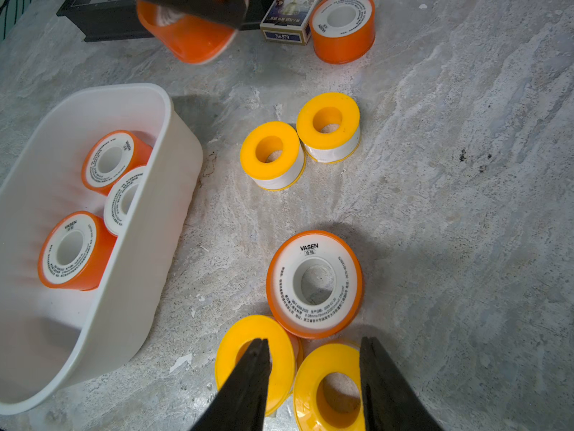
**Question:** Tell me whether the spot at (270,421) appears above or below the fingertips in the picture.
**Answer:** Below

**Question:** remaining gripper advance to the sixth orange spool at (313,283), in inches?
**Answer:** 3.4 inches

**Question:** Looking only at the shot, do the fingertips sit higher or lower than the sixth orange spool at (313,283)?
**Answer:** Lower

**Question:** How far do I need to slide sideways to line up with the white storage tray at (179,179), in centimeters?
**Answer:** Left: 12.1 centimeters

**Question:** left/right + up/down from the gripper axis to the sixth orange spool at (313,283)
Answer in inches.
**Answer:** Right: 0.1 inches, down: 1.7 inches

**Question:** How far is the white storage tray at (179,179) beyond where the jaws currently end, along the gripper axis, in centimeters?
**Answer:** 14.8 centimeters

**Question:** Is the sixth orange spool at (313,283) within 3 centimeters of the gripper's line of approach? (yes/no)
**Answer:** No

